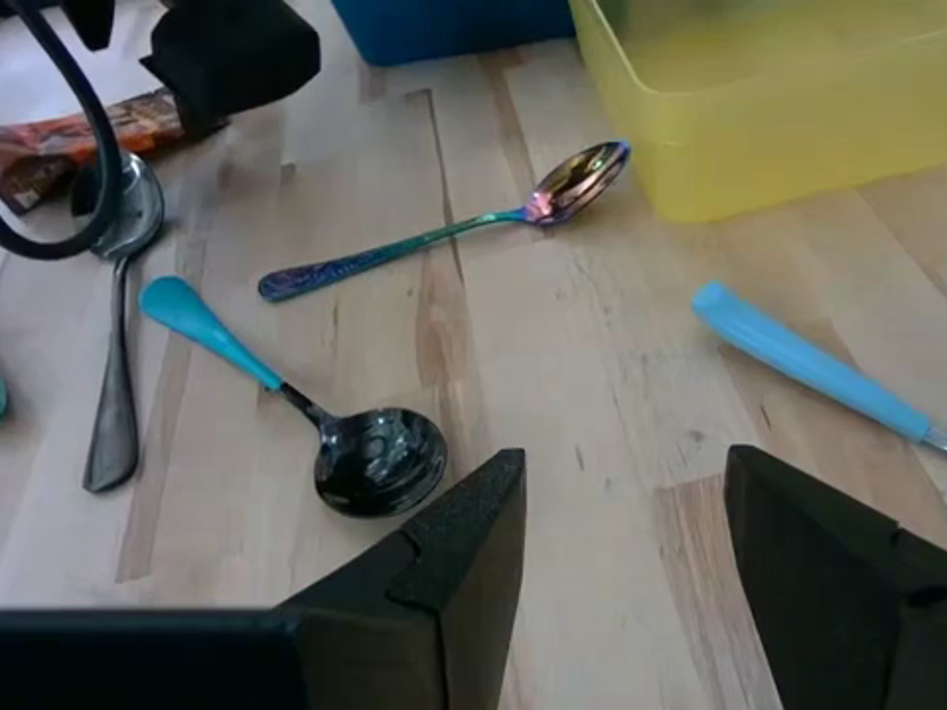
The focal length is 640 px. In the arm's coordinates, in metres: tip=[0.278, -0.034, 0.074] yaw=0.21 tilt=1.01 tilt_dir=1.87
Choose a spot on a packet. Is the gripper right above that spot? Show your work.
Packet: at (52, 146)
Going straight down, the gripper lands at: (648, 622)
Gap right in the picture ≈ -0.301 m
Gap up in the picture ≈ 0.245 m
Picture right, in the arm's axes = (cos(yaw), sin(yaw)) = (cos(0.21), sin(0.21)) = (0.978, 0.208)
Picture up, in the arm's axes = (-sin(yaw), cos(yaw)) = (-0.208, 0.978)
Move = gap right * picture right + gap up * picture up = -0.301 * (0.978, 0.208) + 0.245 * (-0.208, 0.978) = (-0.345, 0.177) m
Goal = tip + move = (0.278, -0.034) + (-0.345, 0.177) = (-0.067, 0.143) m
Distance to move = sqrt((-0.345)^2 + 0.177^2) = 0.388 m
Lined up (within 0.02 m)? 0.388 >= 0.02, so no
